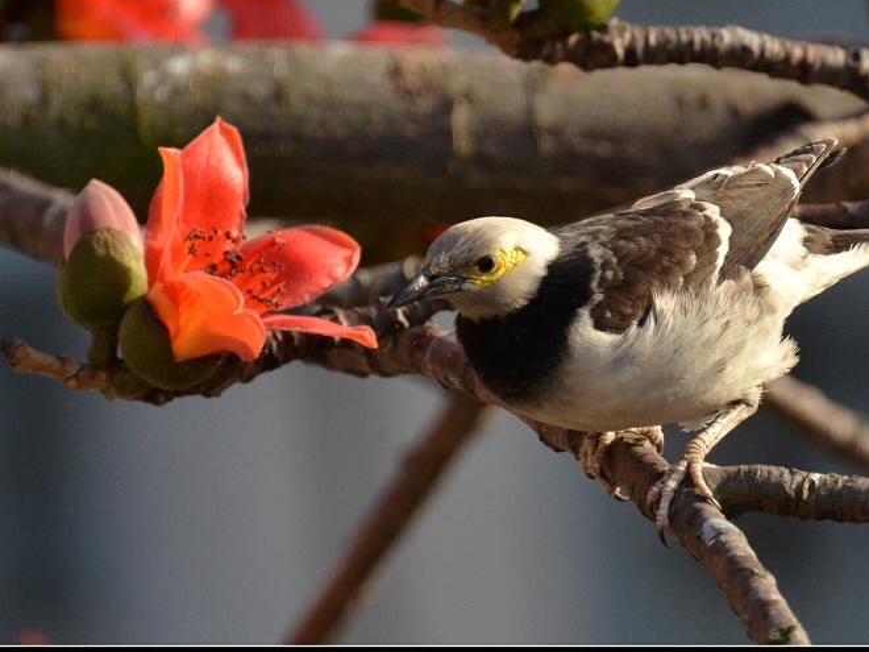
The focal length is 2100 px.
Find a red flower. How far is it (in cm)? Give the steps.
Pixel: (231, 266)
Endpoints: (159, 150), (365, 345)
Apparent size = sqrt((365 - 159)^2 + (345 - 150)^2) = 284 px
Real size: about 12.0 cm
Distance = focal length * real size / apparent size = 2100 * 12.0 / 284 = 88.7 cm
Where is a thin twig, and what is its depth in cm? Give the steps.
Pixel: (697, 535)
Endpoints: (523, 419), (807, 640)
Apparent size = sqrt((807 - 523)^2 + (640 - 419)^2) = 360 px
Real size: about 13.8 cm
Distance = focal length * real size / apparent size = 2100 * 13.8 / 360 = 80.5 cm
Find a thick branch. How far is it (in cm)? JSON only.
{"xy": [453, 149], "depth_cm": 124.6}
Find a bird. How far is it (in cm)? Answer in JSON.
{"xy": [649, 304], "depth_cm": 93.4}
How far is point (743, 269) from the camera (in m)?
0.974
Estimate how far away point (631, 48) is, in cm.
97.6
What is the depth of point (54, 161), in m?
1.225
